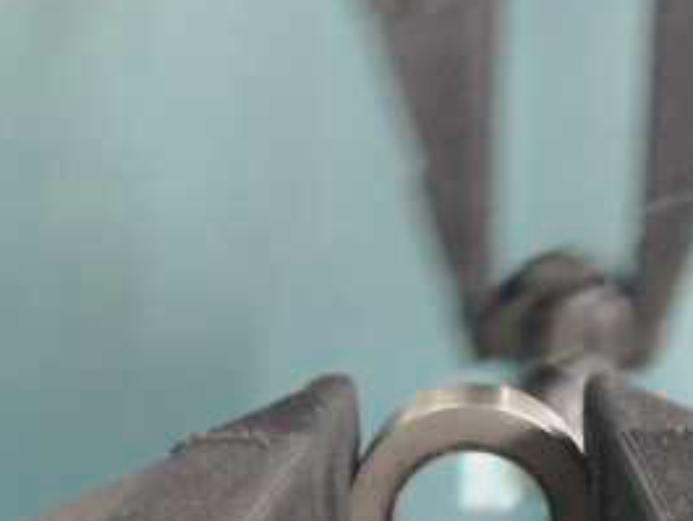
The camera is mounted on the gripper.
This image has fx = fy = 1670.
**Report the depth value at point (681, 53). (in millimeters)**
I'd estimate 193 mm.

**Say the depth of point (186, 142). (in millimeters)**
406 mm or so.

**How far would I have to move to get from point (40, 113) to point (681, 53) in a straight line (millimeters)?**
roughly 249 mm

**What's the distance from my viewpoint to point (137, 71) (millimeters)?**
It's about 423 mm away.

